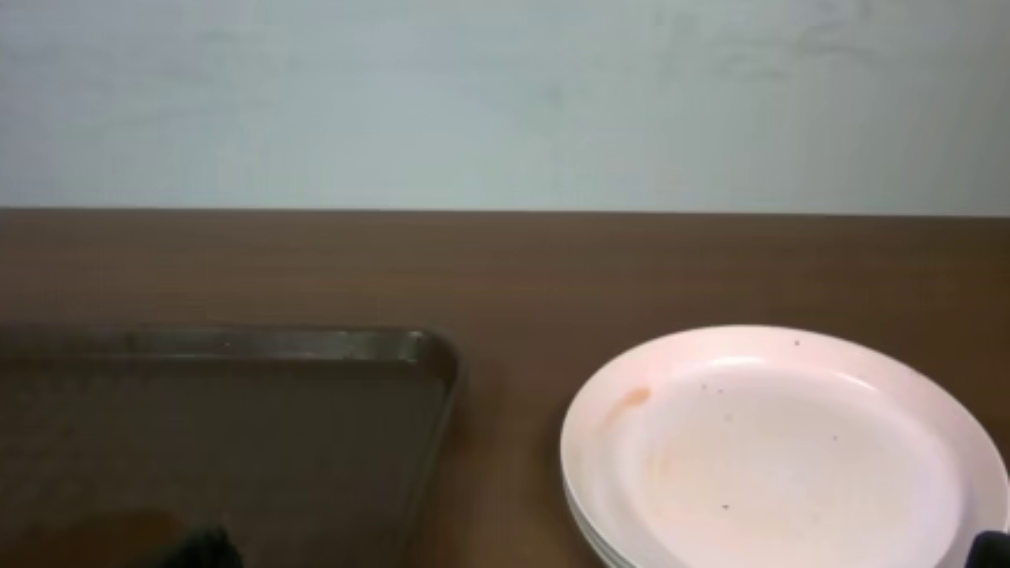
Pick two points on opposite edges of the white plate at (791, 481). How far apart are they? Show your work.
Real size: about 17.5 cm
Edge pixels: (564, 434), (1009, 523)
Size in the image = sqrt((1009 - 564)^2 + (523 - 434)^2) = 454 px
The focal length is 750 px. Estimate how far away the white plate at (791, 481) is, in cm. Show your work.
Distance = focal length * real size / size in the image = 750 * 17.5 / 454 = 28.9 cm
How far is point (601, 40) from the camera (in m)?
0.561
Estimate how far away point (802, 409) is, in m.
0.355
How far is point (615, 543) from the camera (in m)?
0.288
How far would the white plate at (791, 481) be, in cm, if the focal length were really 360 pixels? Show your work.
Distance = focal length * real size / size in the image = 360 * 17.5 / 454 = 13.9 cm
